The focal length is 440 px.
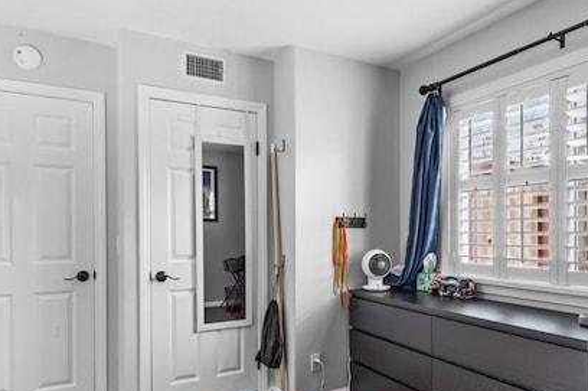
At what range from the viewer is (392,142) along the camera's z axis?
355 centimetres

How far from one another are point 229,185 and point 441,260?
1.65 metres

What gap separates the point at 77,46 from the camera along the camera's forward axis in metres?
3.11

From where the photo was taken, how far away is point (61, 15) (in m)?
2.81

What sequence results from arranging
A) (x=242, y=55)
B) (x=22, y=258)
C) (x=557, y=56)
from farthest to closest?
1. (x=242, y=55)
2. (x=22, y=258)
3. (x=557, y=56)

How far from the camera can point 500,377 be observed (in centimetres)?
198

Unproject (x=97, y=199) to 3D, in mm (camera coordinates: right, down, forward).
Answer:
(-1326, 41, 3043)

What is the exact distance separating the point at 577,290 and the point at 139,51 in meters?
3.00

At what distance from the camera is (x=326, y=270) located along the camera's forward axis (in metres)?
3.17

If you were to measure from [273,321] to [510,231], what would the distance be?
1700 mm

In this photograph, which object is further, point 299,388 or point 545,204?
point 299,388

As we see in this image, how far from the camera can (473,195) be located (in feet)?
9.58

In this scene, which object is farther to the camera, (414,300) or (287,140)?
(287,140)

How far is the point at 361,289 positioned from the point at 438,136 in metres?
1.23

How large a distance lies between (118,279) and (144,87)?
1.29 meters

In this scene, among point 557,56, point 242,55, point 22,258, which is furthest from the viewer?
point 242,55

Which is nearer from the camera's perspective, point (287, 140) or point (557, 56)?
point (557, 56)

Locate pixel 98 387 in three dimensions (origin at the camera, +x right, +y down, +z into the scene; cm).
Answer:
(-133, 132, 295)

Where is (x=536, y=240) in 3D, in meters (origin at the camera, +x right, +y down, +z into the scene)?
(1.42, 0.26, 2.46)

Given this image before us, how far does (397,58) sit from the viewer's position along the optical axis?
3.41m

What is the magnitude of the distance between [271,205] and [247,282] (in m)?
0.60

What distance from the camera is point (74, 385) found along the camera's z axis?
290cm

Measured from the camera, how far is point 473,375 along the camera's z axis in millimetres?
2131
